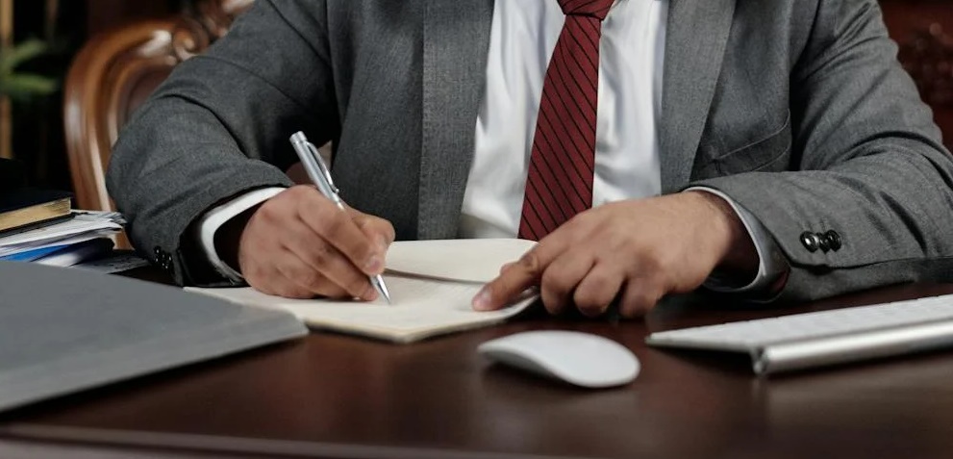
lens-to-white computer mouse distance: 1.04m.
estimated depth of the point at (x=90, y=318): 1.06m.
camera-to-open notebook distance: 1.28m.
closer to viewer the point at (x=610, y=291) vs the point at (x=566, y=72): The point at (x=610, y=291).
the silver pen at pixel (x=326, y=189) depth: 1.32m.
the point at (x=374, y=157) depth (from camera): 1.69m.
